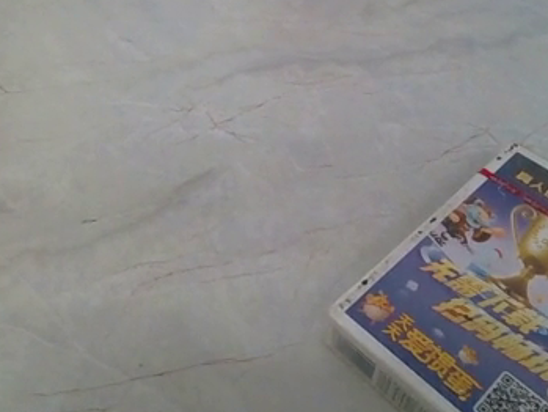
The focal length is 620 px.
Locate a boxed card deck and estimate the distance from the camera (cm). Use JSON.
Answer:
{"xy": [515, 313], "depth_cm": 16.3}

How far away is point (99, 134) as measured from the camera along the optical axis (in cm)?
22.3

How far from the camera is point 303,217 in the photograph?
20.2 centimetres

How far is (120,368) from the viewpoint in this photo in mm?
168

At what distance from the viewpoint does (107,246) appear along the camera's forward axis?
0.633 ft

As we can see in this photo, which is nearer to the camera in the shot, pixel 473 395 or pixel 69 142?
pixel 473 395

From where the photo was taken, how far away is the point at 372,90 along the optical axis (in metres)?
0.242

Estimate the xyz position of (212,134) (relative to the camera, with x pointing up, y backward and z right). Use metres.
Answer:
(0.026, -0.225, -0.023)

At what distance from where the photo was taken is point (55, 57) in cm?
25.1

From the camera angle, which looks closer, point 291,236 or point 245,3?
point 291,236

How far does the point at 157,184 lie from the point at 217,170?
0.021 m

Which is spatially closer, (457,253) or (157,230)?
(457,253)

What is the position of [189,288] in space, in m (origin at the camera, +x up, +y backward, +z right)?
(-0.025, -0.184, -0.026)

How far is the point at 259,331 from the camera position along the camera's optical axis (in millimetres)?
176

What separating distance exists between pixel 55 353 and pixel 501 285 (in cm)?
12.4

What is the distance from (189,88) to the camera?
0.240 m

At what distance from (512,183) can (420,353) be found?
0.219 feet

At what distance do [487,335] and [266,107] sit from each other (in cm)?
11.8
